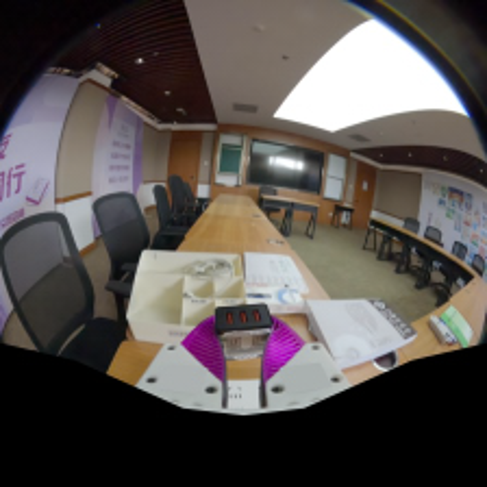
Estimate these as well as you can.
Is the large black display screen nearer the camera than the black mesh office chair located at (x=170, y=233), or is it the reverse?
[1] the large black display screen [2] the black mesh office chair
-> 2
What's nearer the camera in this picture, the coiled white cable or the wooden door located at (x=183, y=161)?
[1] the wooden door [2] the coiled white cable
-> 2
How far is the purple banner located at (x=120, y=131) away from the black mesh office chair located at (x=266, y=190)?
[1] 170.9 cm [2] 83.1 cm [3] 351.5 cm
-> 3
